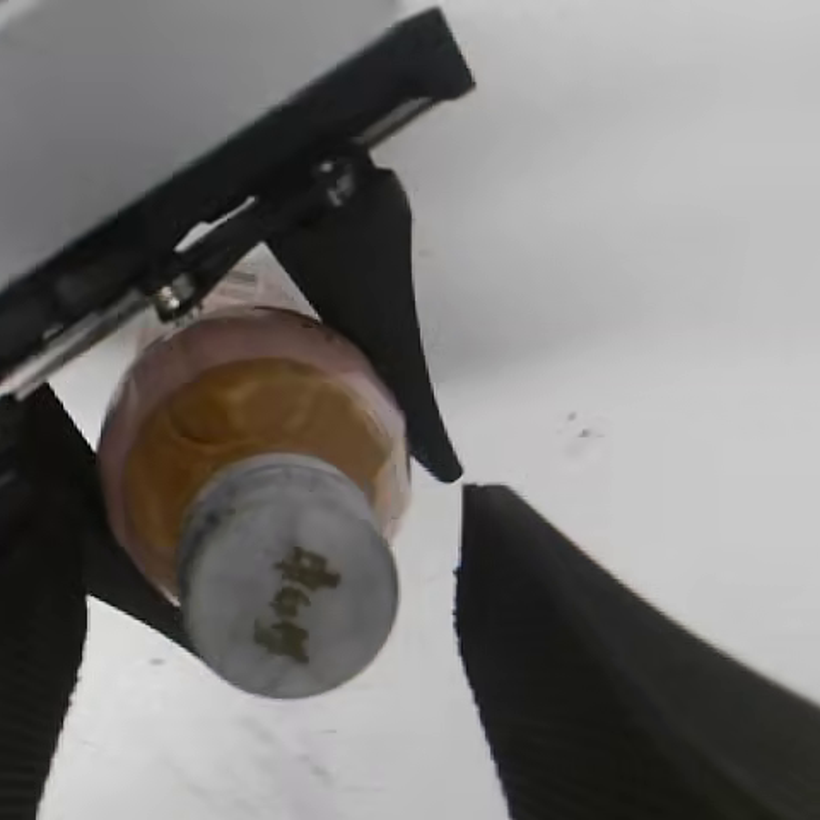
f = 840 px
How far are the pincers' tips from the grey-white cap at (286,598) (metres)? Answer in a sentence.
The straight-line distance between the gripper tips and the grey-white cap at (286,598) is 0.014 metres.
